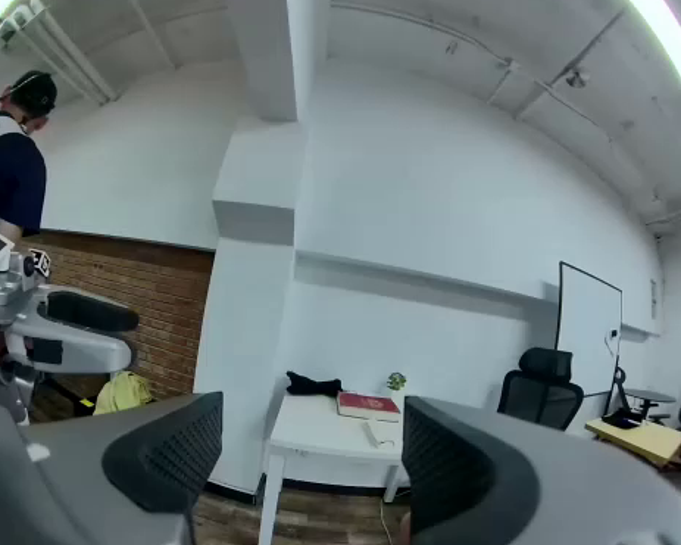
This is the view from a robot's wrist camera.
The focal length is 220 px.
Prompt: How far does the surface at [156, 377] sit from the surface at [189, 389]?
Response: 0.249 m

Prompt: Where in the image do you see a book, and how far from the camera (in m)?
Response: [368, 404], 0.886 m

Prompt: distance from the surface at [319, 167] to the surface at [409, 193]?
Response: 0.515 m

Prompt: Guess how far the table at pixel [324, 435] is from the lens.
Response: 0.633 m

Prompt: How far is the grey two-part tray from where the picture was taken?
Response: There isn't a grey two-part tray in this view.

